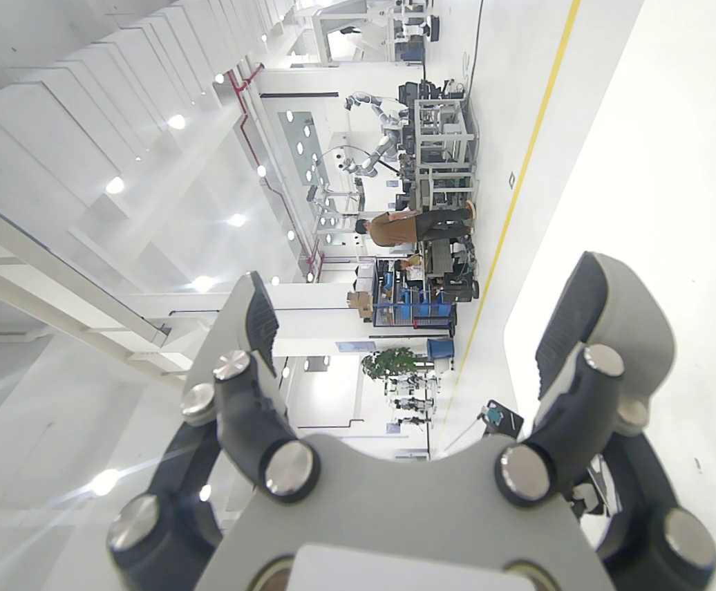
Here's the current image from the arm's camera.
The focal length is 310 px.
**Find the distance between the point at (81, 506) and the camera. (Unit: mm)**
4674 millimetres

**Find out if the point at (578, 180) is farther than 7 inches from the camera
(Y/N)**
Y

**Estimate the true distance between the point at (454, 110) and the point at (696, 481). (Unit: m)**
4.596 metres

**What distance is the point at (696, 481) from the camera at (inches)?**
10.1 inches

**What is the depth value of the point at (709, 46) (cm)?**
18.6 centimetres

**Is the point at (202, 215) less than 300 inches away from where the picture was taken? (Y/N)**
Y

